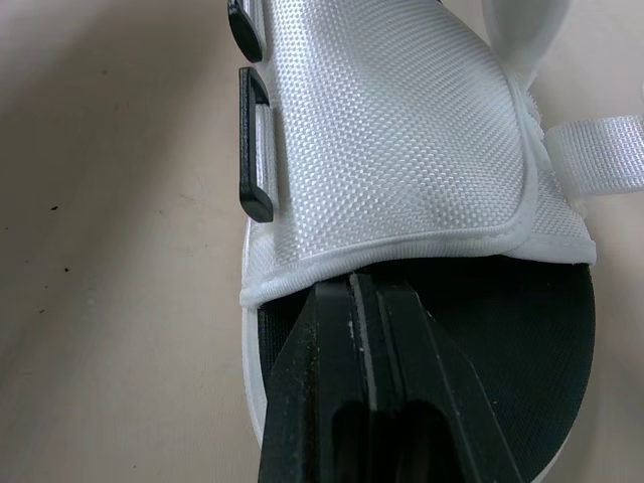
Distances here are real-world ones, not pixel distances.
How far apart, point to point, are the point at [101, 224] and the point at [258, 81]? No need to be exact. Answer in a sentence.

It's about 8 centimetres.

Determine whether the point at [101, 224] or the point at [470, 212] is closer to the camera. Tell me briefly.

Looks like the point at [470, 212].

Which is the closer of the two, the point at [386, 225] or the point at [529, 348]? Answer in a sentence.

The point at [386, 225] is closer to the camera.

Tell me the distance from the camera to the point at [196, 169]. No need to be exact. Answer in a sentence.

I'd estimate 16 centimetres.

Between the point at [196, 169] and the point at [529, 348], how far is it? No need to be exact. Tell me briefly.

Roughly 14 centimetres.

